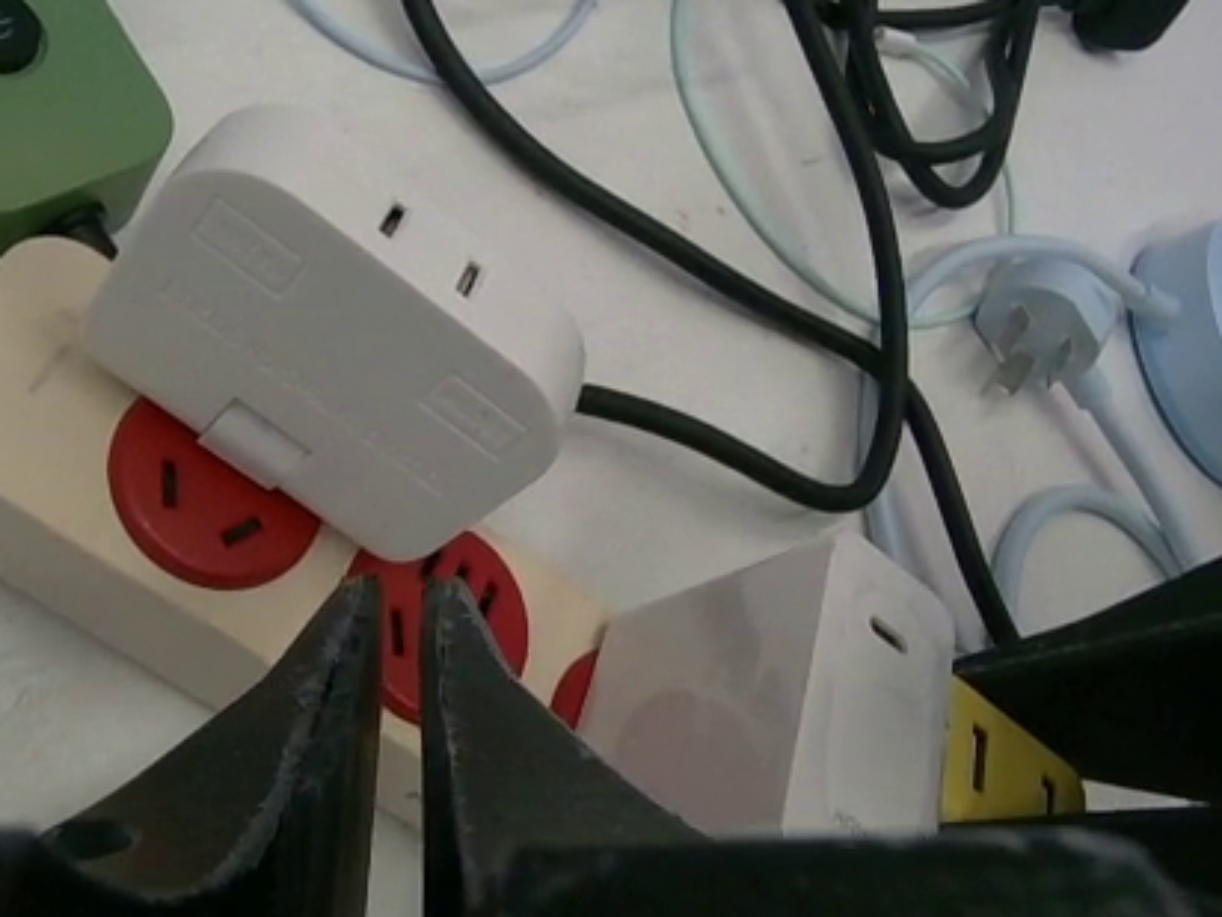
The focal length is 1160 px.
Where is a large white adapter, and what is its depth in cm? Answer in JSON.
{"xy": [381, 366], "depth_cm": 15.4}
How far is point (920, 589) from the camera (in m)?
0.179
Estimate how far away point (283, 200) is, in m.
0.139
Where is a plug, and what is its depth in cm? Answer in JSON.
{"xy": [1048, 310], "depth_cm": 33.8}
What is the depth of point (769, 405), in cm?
30.0
